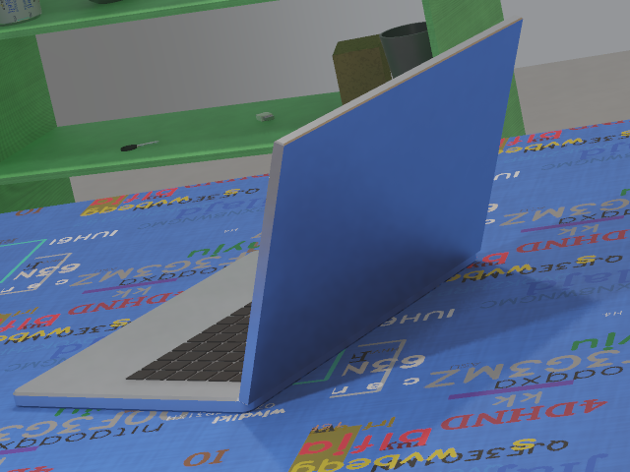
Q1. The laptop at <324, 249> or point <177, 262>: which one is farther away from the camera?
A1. Between the laptop at <324, 249> and point <177, 262>, the more distant from the lens is point <177, 262>.

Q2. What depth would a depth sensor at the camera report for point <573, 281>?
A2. Seen from the camera, point <573, 281> lies at a depth of 1.84 m.

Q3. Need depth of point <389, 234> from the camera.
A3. Point <389, 234> sits 1.79 m from the camera.

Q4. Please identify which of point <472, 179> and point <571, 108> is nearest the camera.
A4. For point <472, 179> versus point <571, 108>, closer to the camera is point <472, 179>.

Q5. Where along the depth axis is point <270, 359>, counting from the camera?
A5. Point <270, 359> has a depth from the camera of 1.70 m.

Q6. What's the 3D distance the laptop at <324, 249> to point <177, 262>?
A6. The straight-line distance between the laptop at <324, 249> and point <177, 262> is 0.44 m.

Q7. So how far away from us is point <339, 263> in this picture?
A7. The distance from the camera to point <339, 263> is 1.74 m.

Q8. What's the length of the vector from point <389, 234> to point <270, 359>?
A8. The actual distance between point <389, 234> and point <270, 359> is close to 0.15 m.

